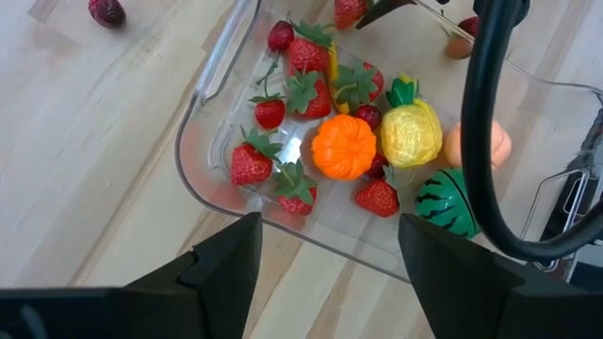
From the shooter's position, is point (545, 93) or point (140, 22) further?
point (545, 93)

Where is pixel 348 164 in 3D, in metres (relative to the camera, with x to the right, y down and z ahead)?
(0.033, -0.006, 0.231)

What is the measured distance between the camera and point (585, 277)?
31.3 cm

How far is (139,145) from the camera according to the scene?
23.4cm

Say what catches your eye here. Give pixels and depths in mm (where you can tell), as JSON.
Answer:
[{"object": "knobbly yellow pineapple", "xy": [409, 134], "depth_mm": 236}, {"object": "smooth peach ball", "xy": [458, 142]}, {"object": "striped green watermelon", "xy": [446, 200], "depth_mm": 234}]

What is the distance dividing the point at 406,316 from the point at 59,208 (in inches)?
12.10

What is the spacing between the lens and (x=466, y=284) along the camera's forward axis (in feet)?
0.227

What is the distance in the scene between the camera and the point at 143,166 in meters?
0.235

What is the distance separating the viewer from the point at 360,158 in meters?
0.234

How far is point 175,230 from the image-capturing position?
0.791 ft

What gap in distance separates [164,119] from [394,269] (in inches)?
9.47

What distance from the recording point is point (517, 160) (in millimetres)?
318

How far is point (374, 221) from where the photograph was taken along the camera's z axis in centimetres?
28.1

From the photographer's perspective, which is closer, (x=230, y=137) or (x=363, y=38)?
(x=230, y=137)

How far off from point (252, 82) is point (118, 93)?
10.2 centimetres

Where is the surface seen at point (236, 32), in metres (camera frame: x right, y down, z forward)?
(-0.055, -0.115, 0.249)

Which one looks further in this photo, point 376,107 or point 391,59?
point 391,59

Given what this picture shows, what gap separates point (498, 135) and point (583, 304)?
249mm
